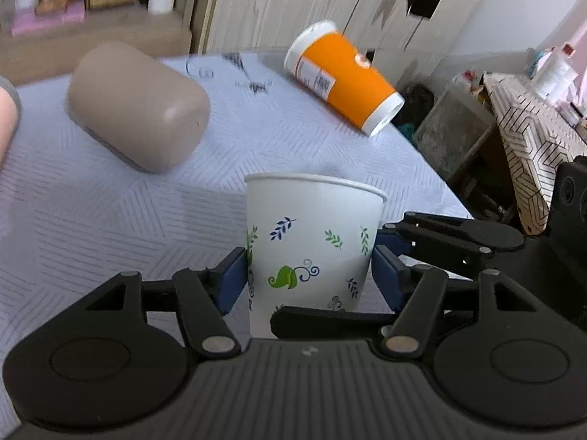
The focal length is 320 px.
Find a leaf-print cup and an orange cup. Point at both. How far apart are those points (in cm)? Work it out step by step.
Leaf-print cup: at (312, 227), depth ≈ 12.1 cm
Orange cup: at (321, 58), depth ≈ 33.4 cm
Gap in the image plane ≈ 15.5 cm
Depth gap = 33.4 - 12.1 = 21.3 cm
Distance = √(gap in the image plane² + depth gap²) = √(15.5² + 21.3²) = 26.3 cm
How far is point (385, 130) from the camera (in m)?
0.390
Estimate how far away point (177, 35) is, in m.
0.548
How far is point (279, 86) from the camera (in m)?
0.364
